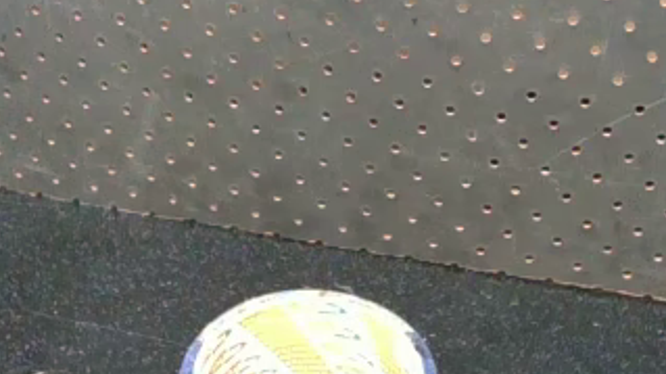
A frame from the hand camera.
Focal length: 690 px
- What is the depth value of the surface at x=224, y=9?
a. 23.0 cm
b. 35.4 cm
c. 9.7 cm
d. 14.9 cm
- b
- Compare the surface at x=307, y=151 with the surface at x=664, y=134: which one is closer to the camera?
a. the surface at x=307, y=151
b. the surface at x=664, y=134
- b
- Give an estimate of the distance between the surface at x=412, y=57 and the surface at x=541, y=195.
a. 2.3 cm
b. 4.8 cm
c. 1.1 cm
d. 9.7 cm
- d
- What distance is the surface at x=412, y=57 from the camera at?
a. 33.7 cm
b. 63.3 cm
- a
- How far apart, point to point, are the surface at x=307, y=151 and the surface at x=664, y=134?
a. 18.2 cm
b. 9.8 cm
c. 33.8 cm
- a
